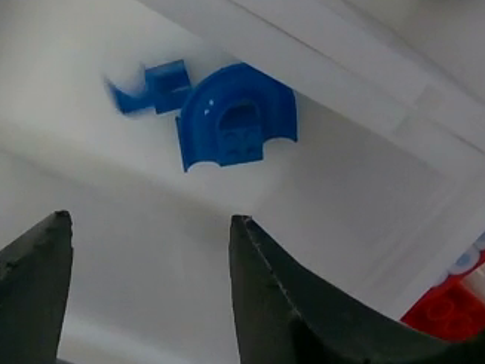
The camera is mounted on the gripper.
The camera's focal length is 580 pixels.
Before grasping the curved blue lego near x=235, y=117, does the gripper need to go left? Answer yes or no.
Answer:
no
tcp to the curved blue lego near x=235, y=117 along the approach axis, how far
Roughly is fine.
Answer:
3 inches
